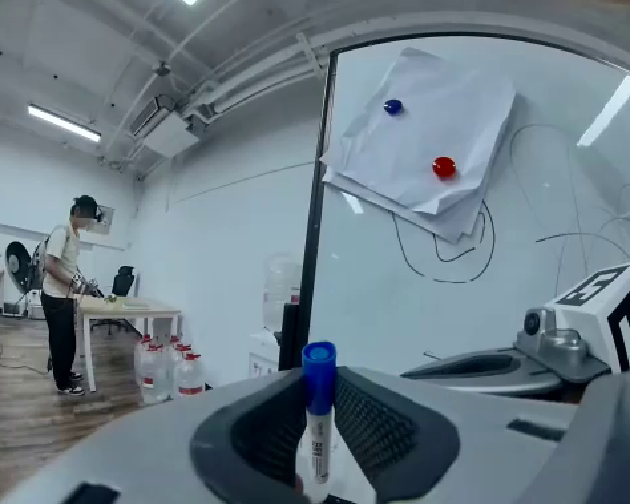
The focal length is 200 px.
The nearer to the camera, of the spot at pixel (338,306) and the spot at pixel (194,212), is the spot at pixel (338,306).
Comparing the spot at pixel (275,196) and the spot at pixel (347,345), the more distant object is the spot at pixel (275,196).
As the crow flies, the spot at pixel (338,306) to the spot at pixel (266,307) is 104 centimeters.
The spot at pixel (266,307) sits 121 centimeters from the camera.
The distance of the spot at pixel (275,196) from the spot at pixel (347,345) is about 158 centimeters.
